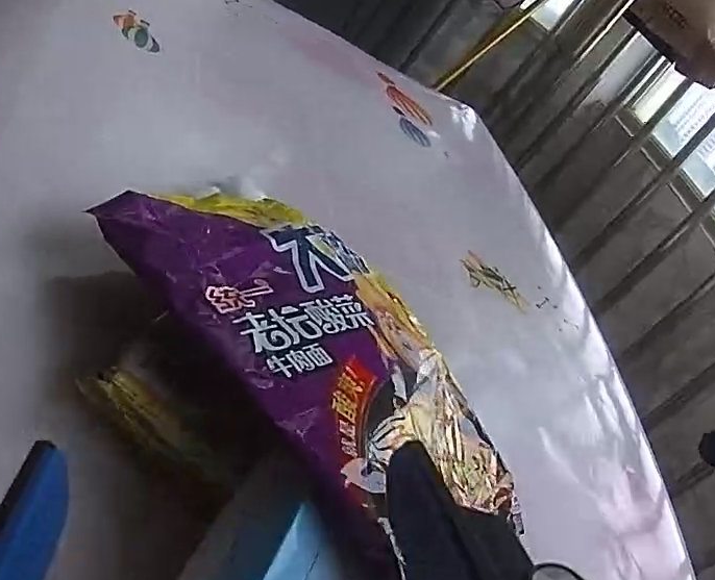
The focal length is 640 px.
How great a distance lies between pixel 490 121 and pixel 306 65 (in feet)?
4.695

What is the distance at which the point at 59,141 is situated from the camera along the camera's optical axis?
0.287 meters

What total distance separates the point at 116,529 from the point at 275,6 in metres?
0.620

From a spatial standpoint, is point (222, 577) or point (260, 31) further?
point (260, 31)

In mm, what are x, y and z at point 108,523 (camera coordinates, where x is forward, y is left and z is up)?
(181, 76, -74)

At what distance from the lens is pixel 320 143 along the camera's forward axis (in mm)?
473

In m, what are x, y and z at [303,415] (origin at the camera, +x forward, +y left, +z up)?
(0.183, 0.015, -0.036)

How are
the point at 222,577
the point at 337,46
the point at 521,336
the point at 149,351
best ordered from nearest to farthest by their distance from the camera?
1. the point at 222,577
2. the point at 149,351
3. the point at 521,336
4. the point at 337,46

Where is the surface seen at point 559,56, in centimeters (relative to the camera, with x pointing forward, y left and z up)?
(174.6, -61.8, 67.3)

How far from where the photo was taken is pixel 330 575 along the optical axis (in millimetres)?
164

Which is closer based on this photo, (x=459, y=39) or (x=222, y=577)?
(x=222, y=577)

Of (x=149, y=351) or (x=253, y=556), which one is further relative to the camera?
(x=149, y=351)

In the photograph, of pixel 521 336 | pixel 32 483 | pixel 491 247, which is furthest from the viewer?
pixel 491 247

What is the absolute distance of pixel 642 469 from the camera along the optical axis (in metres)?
0.484

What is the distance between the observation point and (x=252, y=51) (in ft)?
1.708

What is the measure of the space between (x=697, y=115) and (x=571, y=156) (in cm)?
39.0

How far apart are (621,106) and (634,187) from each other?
0.837ft

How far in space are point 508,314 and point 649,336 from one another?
896mm

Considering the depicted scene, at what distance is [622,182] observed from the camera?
1423 mm

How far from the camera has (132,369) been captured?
0.200m

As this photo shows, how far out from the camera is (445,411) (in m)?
0.242

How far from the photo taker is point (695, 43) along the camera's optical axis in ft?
3.227

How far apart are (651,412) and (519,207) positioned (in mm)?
703
